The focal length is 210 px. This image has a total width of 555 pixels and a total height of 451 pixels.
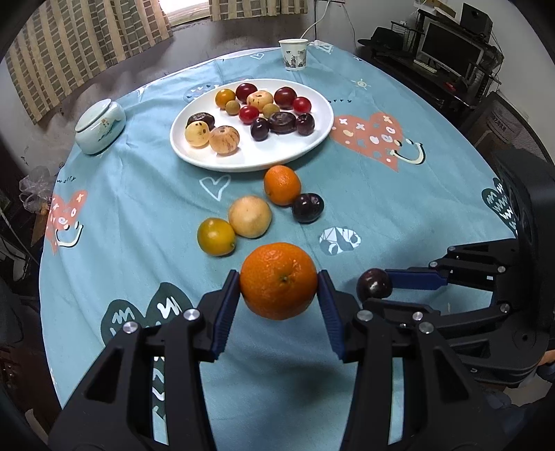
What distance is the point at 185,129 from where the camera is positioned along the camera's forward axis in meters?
0.274

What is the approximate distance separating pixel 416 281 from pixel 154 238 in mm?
278

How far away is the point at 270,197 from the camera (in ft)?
0.774

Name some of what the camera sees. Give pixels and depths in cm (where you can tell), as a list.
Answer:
- monitor [451,49]
- pale round fruit [250,216]: 21.1 cm
- yellow citrus [216,237]: 19.9 cm
- white plate [314,135]
- pale lidded ceramic jar [100,126]
- paper cup [293,54]: 39.6 cm

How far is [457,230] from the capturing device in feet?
0.714

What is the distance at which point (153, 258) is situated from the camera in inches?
8.46

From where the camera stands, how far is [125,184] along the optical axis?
274 mm

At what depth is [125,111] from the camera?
38.6 centimetres

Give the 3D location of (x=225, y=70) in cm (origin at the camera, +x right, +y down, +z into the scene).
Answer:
(-13.4, -39.0, 44.3)

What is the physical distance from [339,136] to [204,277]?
10.79 inches

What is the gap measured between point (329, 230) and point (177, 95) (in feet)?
1.485

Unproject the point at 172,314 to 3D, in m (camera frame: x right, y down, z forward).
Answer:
(-0.108, 0.098, 0.186)

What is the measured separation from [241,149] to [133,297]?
24.0 centimetres

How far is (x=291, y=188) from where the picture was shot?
0.729 feet

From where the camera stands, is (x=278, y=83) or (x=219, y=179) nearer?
(x=219, y=179)

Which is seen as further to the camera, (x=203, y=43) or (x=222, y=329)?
(x=203, y=43)

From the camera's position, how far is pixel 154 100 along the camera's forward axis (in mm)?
392

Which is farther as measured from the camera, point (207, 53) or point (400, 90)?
point (207, 53)
